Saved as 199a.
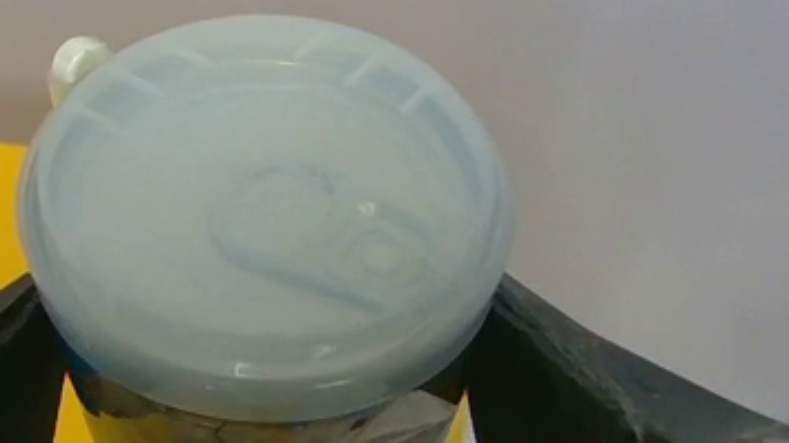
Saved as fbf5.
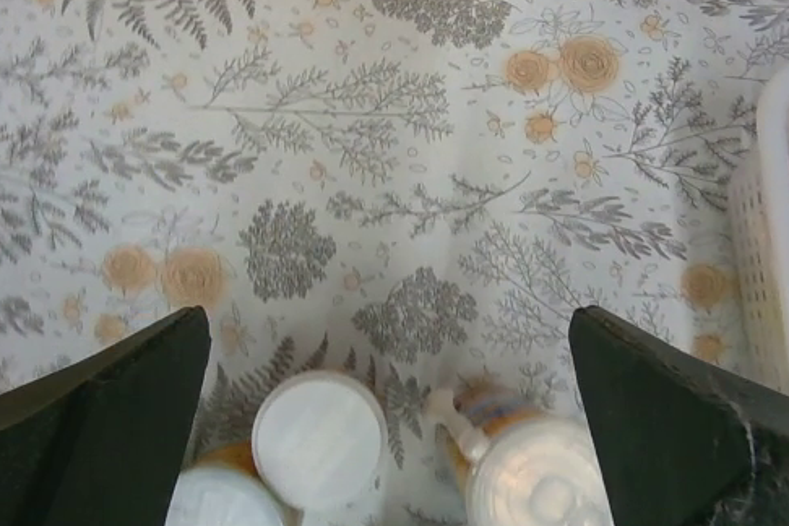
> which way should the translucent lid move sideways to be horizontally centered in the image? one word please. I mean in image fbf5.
left
